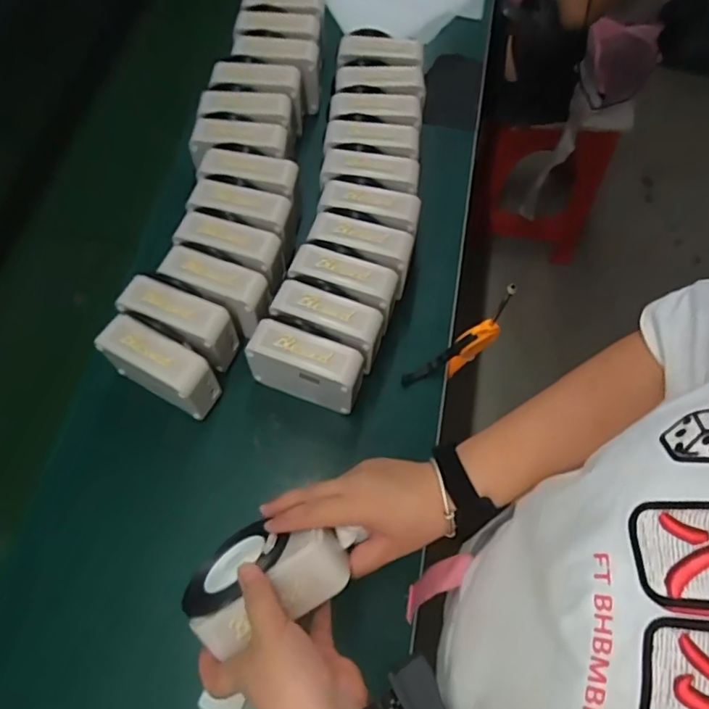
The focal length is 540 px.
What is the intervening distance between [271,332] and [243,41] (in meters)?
0.460

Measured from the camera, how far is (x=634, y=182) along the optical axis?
1561mm

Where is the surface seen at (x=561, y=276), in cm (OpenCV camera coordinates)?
(60.7, -22.9, 157.6)

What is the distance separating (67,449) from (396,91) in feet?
2.106

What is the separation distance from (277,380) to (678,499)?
1.552ft

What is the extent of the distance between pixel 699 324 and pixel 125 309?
0.541 meters

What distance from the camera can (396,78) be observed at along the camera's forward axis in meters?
0.744

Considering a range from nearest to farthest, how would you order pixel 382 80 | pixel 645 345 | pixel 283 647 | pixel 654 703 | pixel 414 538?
pixel 654 703, pixel 283 647, pixel 645 345, pixel 414 538, pixel 382 80

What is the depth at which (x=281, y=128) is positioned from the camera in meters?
0.707

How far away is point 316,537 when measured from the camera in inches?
16.87

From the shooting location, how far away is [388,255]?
629 mm

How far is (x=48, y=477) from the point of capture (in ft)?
2.175

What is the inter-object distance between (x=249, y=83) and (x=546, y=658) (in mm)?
748

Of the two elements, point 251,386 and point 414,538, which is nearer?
point 414,538

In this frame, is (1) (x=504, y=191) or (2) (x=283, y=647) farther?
(1) (x=504, y=191)

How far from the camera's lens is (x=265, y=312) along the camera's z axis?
23.61 inches

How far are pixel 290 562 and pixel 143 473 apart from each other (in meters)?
0.359

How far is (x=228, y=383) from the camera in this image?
665mm

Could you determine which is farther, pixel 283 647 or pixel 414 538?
pixel 414 538

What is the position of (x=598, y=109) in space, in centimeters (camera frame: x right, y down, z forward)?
(49.2, -49.5, 108.4)

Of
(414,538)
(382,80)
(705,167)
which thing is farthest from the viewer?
(705,167)

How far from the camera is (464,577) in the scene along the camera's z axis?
16.94 inches

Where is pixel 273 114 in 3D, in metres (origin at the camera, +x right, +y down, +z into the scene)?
(-0.107, -0.318, 0.712)
